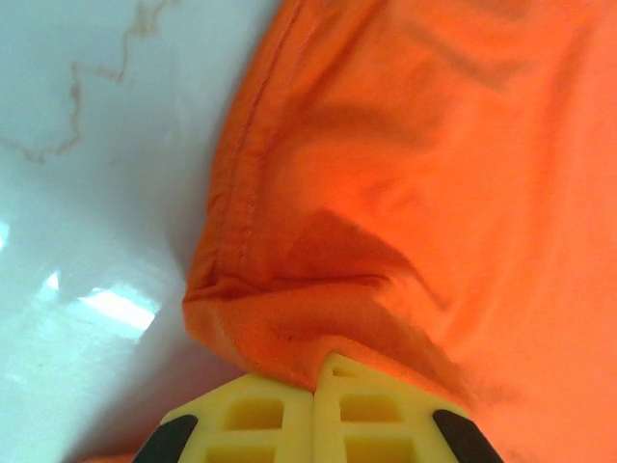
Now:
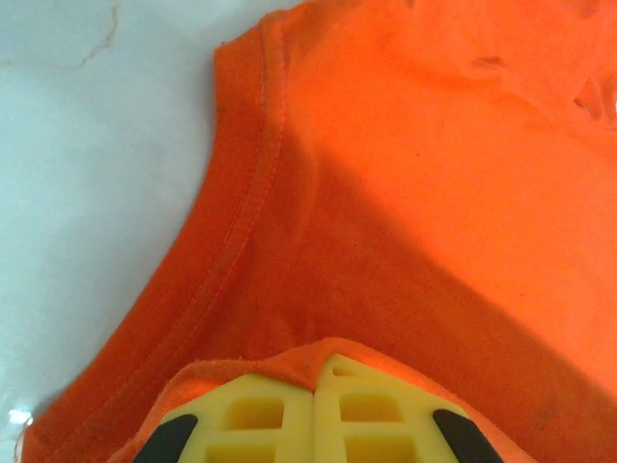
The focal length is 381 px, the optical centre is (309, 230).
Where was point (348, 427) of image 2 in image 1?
on the gripper
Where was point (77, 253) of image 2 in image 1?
out of view
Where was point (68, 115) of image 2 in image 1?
out of view
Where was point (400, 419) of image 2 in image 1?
on the gripper
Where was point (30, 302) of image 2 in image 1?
out of view
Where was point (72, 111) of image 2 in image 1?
out of view
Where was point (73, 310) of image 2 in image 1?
out of view
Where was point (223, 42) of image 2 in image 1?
out of view
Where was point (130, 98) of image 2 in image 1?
out of view
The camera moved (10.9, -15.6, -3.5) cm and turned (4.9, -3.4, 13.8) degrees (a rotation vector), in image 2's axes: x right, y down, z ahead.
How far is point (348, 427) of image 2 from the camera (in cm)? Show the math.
Match in image 1: it moves with the camera, so can't triangulate
Estimated depth ≈ 6.0 cm
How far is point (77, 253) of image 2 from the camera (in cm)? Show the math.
Match in image 1: out of view, so can't triangulate
Estimated depth ≈ 14.7 cm
